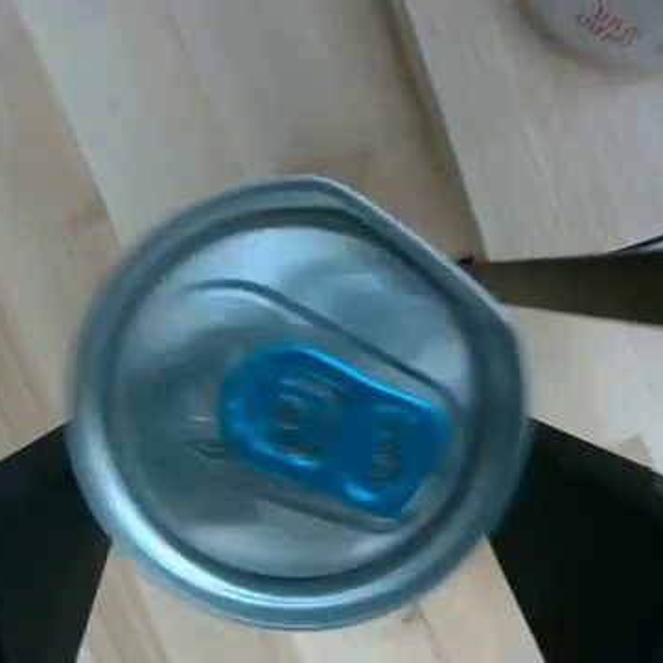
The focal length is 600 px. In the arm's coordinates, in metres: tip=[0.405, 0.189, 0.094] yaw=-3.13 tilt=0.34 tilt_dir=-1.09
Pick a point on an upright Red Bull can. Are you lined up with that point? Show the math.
Upright Red Bull can: pixel (295, 395)
Spot straight below the gripper: (309, 434)
Gap right in the image: about 0.000 m
Gap up in the image: about 0.013 m
Image right, in the arm's axes = (cos(yaw), sin(yaw)) = (cos(-3.13), sin(-3.13)) = (-1.000, -0.012)
Image up, in the arm's axes = (-sin(yaw), cos(yaw)) = (0.012, -1.000)
Move = gap right * image right + gap up * image up = 0.000 * (-1.000, -0.012) + 0.013 * (0.012, -1.000) = (0.000, -0.013) m
New position = tip + move = (0.405, 0.189) + (0.000, -0.013) = (0.405, 0.176) m
Distance to move = sqrt(0.000^2 + (-0.013)^2) = 0.013 m
Lined up (within 0.02 m)? 0.013 < 0.02, so yes
